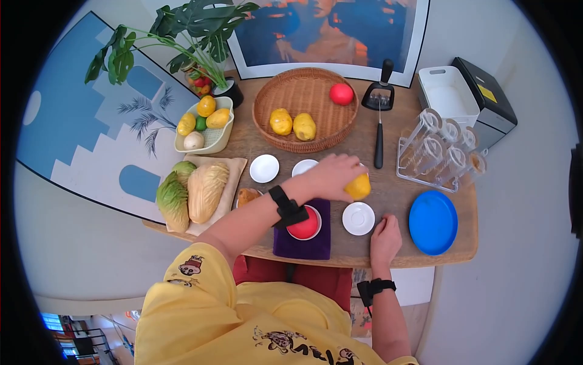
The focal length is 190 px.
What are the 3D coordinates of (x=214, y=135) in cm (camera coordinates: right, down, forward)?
(-30.4, -20.0, 60.3)

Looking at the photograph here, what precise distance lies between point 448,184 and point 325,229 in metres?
0.376

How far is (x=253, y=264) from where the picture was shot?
542 mm

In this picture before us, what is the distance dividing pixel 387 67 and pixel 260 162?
0.458m

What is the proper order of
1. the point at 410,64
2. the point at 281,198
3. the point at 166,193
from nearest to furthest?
the point at 281,198 < the point at 166,193 < the point at 410,64

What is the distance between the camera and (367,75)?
55.6 cm

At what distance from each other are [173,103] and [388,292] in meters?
0.879

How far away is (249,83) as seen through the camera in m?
0.671

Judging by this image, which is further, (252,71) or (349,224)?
(252,71)

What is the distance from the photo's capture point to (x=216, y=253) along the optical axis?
0.233 m

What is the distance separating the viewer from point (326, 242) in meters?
0.449

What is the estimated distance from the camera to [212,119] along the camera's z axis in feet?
1.837

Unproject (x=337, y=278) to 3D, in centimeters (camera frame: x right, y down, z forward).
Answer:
(11.6, 25.8, 50.7)

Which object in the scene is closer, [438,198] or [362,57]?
[438,198]

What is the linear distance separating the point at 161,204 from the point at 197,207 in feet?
0.343

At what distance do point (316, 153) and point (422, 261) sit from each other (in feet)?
1.420

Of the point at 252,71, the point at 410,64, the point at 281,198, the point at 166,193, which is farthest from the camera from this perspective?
the point at 252,71

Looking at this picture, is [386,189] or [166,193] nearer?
[166,193]

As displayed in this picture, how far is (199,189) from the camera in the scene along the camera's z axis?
44.6cm

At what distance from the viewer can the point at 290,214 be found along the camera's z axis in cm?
36.3

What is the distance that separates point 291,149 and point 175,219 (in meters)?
0.384

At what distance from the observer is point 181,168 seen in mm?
481

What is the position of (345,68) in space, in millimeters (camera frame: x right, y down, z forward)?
(170, -446, 557)
